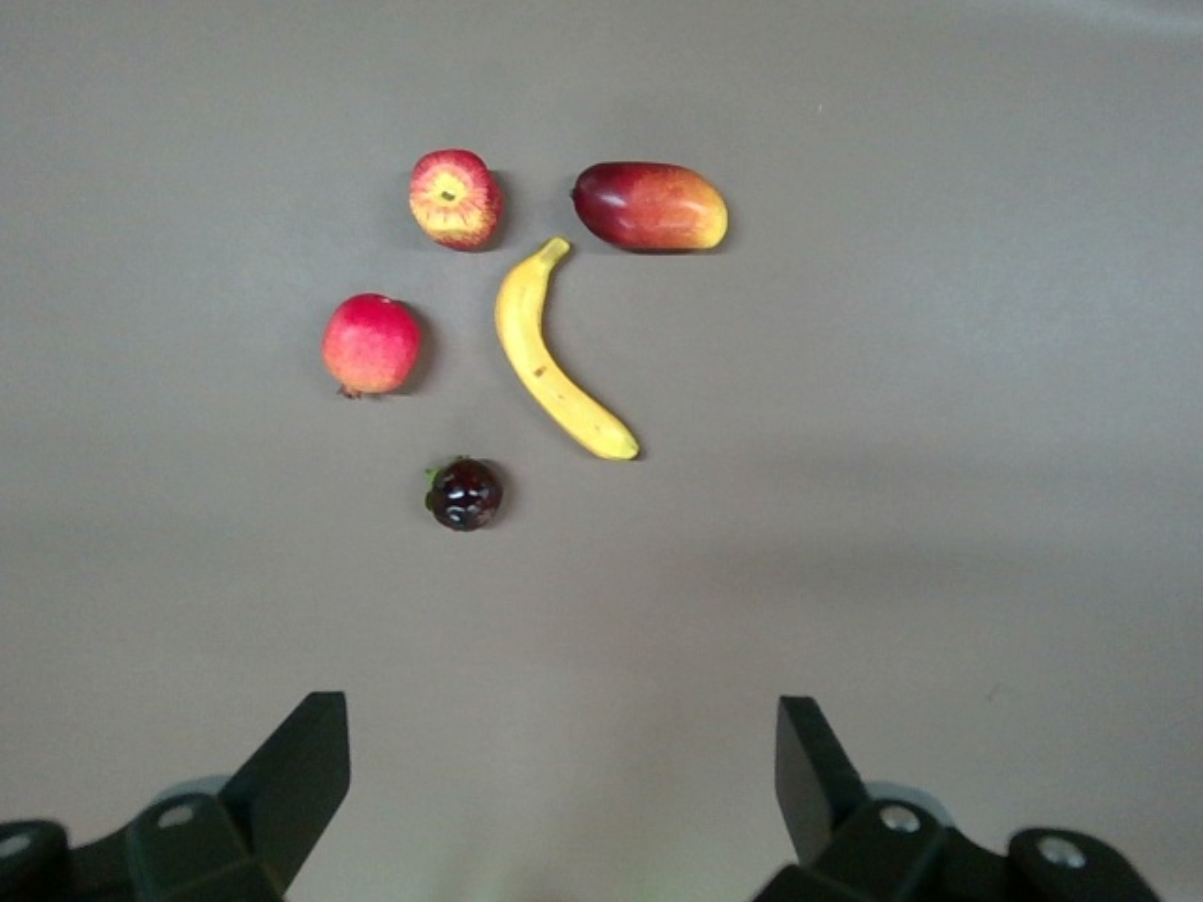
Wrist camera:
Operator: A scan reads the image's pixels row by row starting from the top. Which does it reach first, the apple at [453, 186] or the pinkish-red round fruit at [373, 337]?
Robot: the apple
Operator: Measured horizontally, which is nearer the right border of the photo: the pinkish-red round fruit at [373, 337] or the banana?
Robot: the banana
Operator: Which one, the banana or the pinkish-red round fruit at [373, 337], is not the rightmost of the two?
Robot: the pinkish-red round fruit
